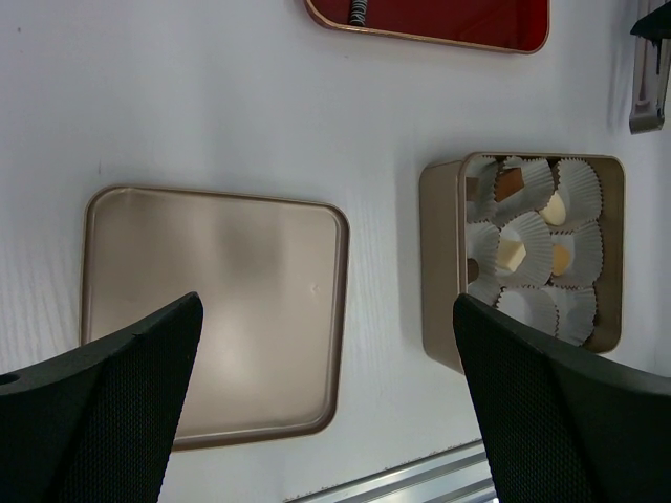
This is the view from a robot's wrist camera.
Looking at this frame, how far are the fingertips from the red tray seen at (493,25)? 35.5cm
